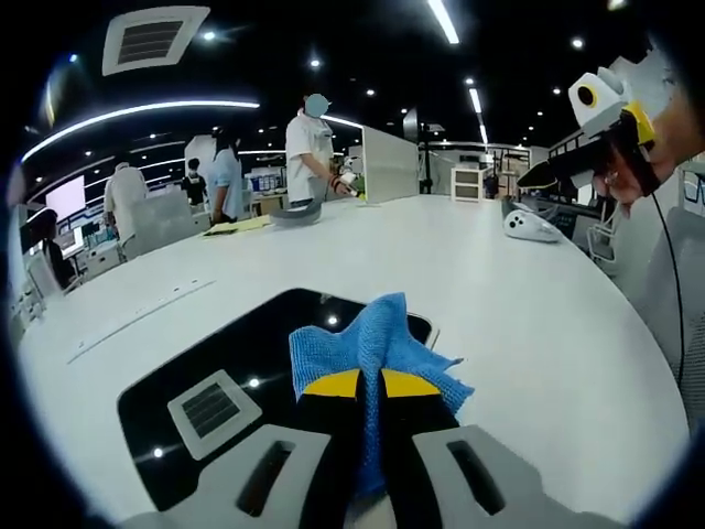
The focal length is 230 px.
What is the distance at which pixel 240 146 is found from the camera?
478.1 cm

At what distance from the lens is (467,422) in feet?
0.314

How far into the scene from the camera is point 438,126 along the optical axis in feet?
17.270

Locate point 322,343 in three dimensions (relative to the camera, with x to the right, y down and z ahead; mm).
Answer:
(-25, 42, 127)

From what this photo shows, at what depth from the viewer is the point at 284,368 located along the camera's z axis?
0.451 feet

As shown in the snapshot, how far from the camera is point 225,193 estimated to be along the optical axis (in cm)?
171.7

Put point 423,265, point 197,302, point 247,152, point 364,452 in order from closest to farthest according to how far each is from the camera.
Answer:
point 364,452, point 197,302, point 423,265, point 247,152

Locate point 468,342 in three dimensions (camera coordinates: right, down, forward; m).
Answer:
(0.078, 0.055, 0.159)

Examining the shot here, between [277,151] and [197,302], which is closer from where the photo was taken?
[197,302]

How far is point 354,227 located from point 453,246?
0.262 metres

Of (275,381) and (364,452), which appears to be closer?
(364,452)

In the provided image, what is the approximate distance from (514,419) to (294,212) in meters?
0.646

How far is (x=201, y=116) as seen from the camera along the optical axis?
120.17 inches

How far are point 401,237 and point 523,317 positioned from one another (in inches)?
12.09

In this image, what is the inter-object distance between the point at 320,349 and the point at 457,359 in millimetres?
90

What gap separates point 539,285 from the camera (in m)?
0.227

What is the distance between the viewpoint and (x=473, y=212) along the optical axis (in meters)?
0.773

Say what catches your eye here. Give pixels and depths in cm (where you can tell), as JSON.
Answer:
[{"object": "mirror", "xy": [237, 359]}, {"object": "big white desk", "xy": [518, 319], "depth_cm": 17.6}, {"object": "yellow sheet", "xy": [237, 227], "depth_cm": 68.6}, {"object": "blue cloth", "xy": [369, 347], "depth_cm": 12.7}]
